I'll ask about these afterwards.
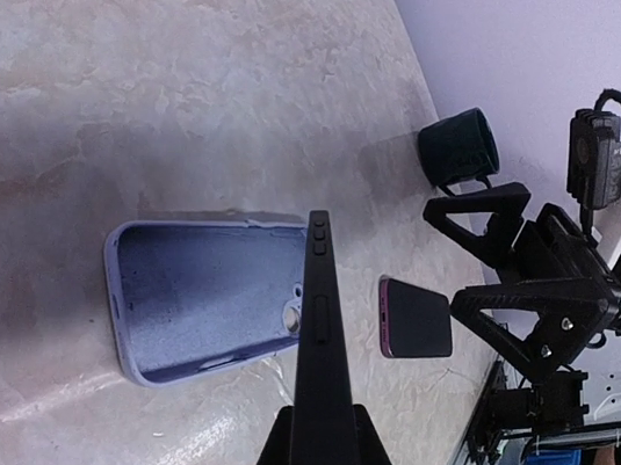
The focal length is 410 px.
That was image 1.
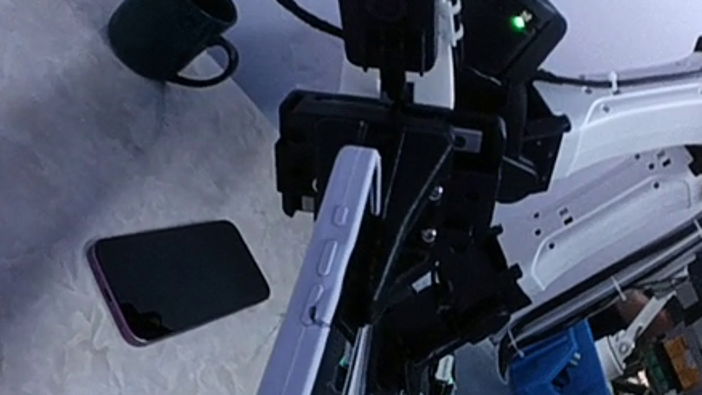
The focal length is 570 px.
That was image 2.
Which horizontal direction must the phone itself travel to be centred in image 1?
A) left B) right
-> A
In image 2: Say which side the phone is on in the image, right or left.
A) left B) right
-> A
